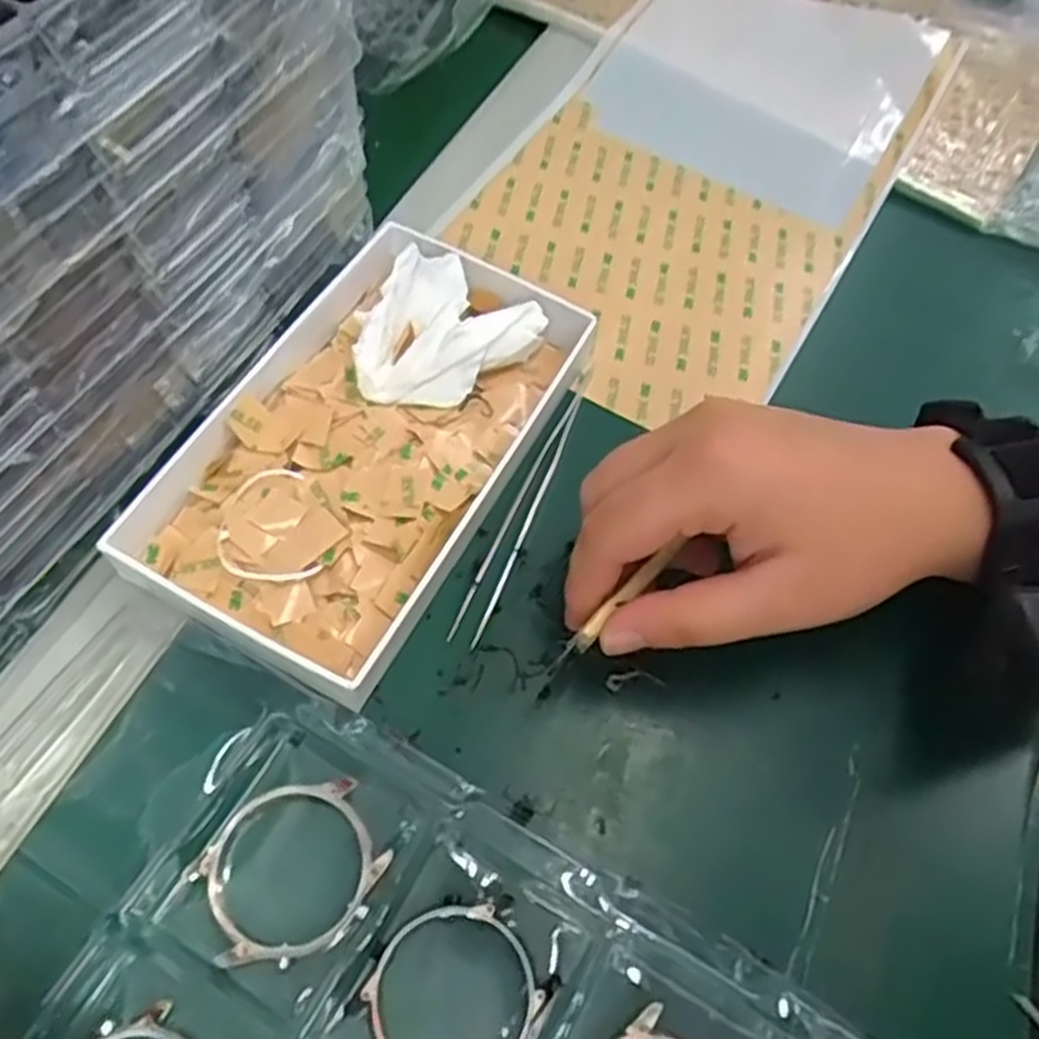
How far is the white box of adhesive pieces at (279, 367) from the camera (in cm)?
31.8
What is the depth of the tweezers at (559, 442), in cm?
32.3
